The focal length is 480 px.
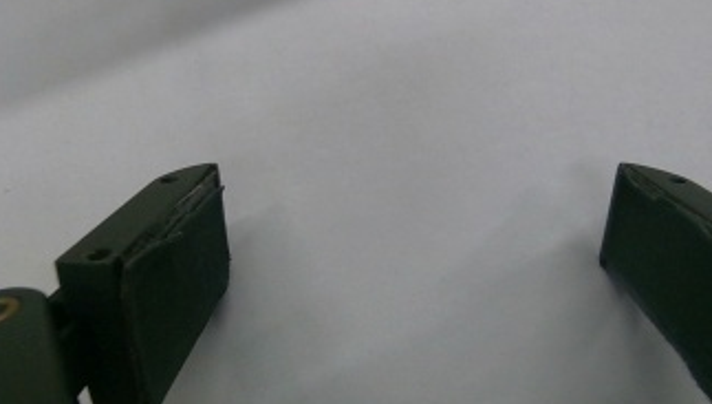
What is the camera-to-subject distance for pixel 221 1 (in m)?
0.14

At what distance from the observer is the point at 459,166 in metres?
0.12

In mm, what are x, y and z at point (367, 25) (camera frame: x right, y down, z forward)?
(3, -50, 136)

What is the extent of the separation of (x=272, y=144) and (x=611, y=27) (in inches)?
3.97

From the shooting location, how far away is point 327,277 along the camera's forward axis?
0.11 m

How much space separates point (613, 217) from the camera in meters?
0.09

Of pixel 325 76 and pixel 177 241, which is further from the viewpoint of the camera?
pixel 325 76

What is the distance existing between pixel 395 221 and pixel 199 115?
58mm

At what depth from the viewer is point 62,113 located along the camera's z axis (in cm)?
12.9

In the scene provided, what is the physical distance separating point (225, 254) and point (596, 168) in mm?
90

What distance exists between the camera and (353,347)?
10.1 centimetres

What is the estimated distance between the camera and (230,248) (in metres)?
0.11

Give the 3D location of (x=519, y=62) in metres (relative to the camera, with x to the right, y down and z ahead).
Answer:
(0.045, -0.038, 0.128)

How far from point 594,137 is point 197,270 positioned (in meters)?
0.10

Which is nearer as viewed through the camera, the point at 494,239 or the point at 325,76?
the point at 494,239

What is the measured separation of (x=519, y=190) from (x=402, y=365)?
0.05 metres

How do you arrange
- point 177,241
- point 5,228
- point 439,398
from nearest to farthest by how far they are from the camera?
point 177,241, point 439,398, point 5,228

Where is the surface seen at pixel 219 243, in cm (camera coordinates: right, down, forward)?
(-2.6, 0.8, 9.3)

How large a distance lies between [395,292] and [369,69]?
0.06 meters

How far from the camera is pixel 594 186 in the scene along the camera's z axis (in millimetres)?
112

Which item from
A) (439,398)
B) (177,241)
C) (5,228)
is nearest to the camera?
(177,241)

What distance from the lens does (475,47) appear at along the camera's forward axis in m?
0.13
